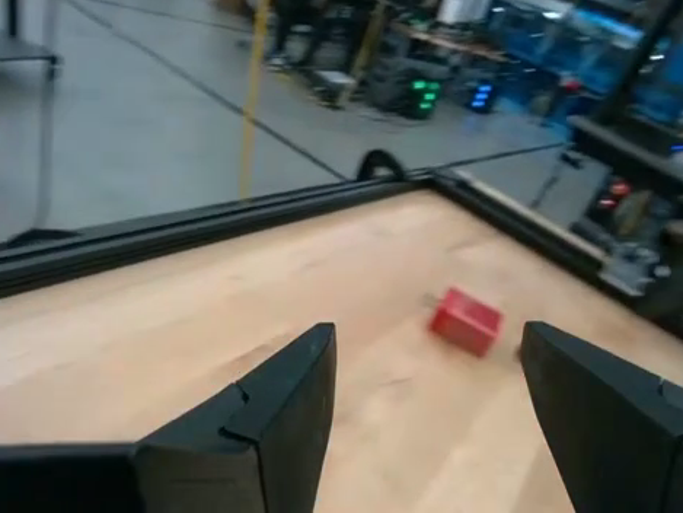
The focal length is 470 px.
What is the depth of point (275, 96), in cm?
386.3
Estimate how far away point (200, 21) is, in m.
5.102
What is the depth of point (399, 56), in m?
4.533
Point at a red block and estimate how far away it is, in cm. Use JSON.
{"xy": [465, 321], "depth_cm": 39.7}
